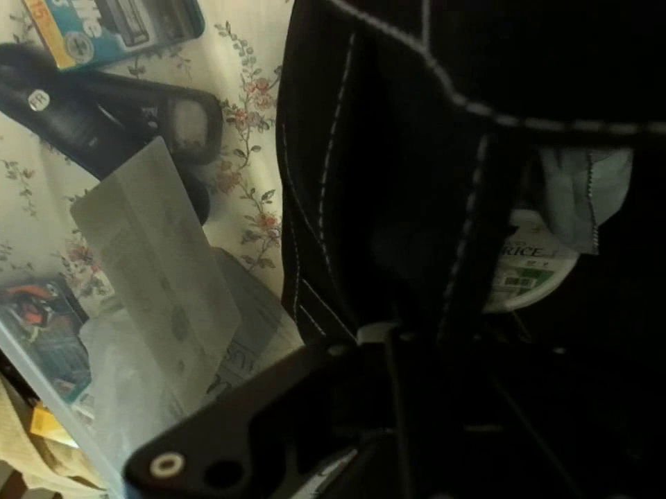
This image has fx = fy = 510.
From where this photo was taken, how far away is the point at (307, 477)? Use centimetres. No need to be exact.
approx. 11cm
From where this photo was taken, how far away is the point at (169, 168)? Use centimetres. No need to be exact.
approx. 32cm
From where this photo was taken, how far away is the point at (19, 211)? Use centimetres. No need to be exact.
approx. 47cm
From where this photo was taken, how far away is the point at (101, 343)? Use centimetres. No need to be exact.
approx. 39cm
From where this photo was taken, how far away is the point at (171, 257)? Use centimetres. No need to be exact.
approx. 31cm
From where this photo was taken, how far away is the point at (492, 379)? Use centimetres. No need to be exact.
approx. 10cm
